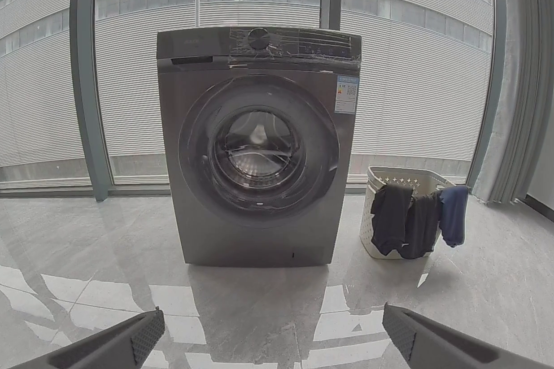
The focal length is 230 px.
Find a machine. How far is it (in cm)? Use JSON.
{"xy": [258, 106], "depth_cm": 63.1}
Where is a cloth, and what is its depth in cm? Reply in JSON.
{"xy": [452, 221], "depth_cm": 78.1}
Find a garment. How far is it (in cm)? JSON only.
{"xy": [422, 218], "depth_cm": 78.9}
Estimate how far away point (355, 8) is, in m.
1.122
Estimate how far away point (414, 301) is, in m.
0.726
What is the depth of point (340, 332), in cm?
64.0
